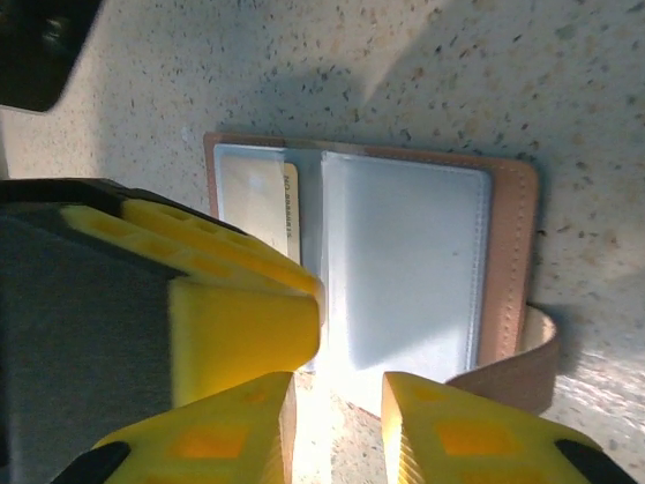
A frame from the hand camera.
Prompt: Relative to the hand, does the card holder near (411, 255) fall on the left or right?
(A) left
(B) right
Response: B

Prompt: Tell me whether the jaws would still fall short of the card holder near (411, 255) once pushed 3 cm along their axis.
(A) No
(B) Yes
Response: B

Prompt: In the end effector's frame, what's the up/down move from the current aim to the card holder near (411, 255)? I need it in cm.
Response: up by 0.1 cm

